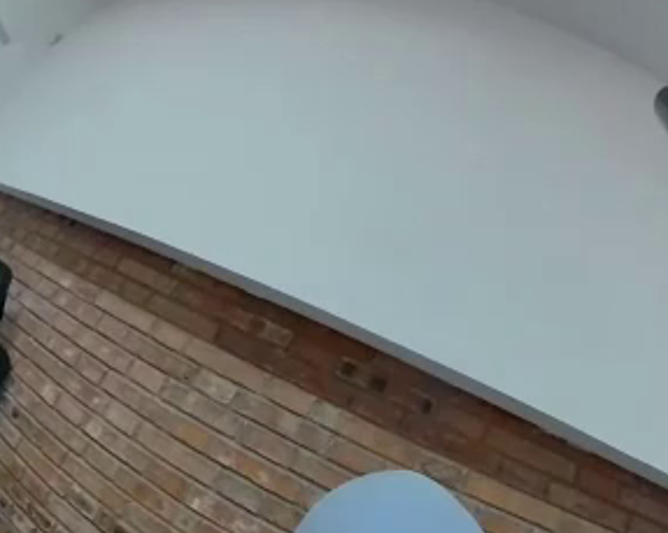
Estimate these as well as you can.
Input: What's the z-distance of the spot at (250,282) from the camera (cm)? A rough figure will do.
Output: about 81 centimeters
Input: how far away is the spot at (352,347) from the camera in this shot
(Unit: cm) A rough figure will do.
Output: about 83 centimeters
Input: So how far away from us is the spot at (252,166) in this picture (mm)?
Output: about 994 millimeters
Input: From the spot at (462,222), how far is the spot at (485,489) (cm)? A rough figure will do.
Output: about 63 centimeters
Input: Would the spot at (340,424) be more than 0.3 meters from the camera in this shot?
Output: yes
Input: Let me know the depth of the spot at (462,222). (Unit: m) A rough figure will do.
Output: about 0.84 meters
